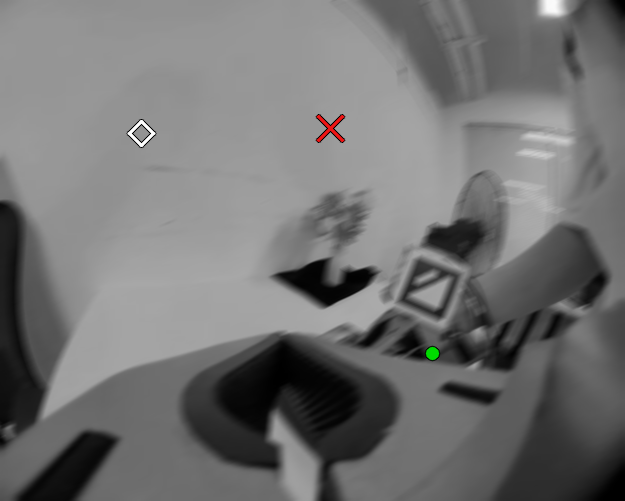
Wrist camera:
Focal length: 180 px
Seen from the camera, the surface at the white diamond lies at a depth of 249 millimetres.
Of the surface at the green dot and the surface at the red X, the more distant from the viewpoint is the surface at the red X.
